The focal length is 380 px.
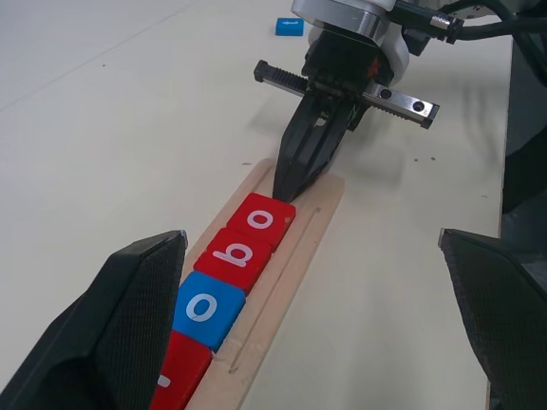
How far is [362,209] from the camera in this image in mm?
226

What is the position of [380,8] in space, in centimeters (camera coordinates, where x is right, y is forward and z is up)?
(4.8, 16.7, 8.9)

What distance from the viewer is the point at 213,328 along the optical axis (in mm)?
166

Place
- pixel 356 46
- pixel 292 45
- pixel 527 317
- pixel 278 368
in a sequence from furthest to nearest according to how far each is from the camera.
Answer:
pixel 292 45
pixel 356 46
pixel 278 368
pixel 527 317

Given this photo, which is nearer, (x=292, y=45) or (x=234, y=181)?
(x=234, y=181)

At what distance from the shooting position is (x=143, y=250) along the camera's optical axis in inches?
3.23

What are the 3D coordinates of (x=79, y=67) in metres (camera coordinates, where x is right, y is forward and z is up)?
(-0.187, 0.364, 0.132)

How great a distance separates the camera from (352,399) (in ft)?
0.504

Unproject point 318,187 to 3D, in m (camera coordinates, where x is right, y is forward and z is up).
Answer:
(0.029, 0.237, 0.011)

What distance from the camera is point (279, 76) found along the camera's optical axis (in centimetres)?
25.7

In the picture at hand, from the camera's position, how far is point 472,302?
0.086 metres

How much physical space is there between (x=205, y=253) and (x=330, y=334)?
0.244 feet

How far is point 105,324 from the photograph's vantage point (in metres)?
0.062

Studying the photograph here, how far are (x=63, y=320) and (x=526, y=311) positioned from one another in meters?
0.083

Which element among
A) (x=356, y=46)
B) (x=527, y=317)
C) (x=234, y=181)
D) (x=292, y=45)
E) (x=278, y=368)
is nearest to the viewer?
(x=527, y=317)

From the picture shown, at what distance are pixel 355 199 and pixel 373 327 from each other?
84mm

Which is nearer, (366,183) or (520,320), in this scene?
(520,320)

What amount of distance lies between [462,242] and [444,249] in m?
0.011

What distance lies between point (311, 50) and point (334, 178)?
0.079m

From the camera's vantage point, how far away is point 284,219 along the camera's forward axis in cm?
21.2

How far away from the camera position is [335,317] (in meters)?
0.179

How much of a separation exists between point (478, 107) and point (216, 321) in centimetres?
26.9

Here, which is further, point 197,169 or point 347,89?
point 197,169
